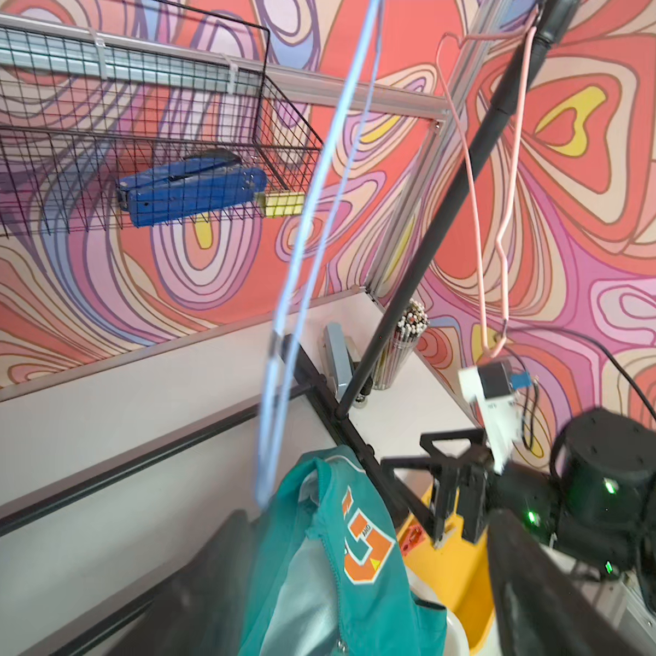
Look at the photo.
Q1. Next target the teal jacket at [387, 622]: what gripper-frame move gets the fingertips there? No need to be exact.
A1. 2 cm to the right, 34 cm down, 14 cm forward

